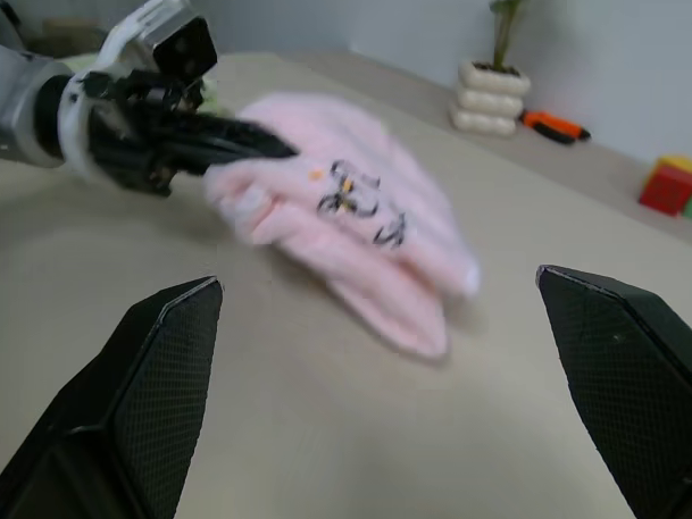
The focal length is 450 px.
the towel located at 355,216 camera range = 24.7 cm
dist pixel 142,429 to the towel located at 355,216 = 19.4 cm
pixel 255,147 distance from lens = 24.1 cm
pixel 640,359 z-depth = 6.9 cm
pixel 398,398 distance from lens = 24.0 cm
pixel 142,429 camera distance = 6.2 cm
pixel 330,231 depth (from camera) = 25.3 cm
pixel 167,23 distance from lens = 26.0 cm
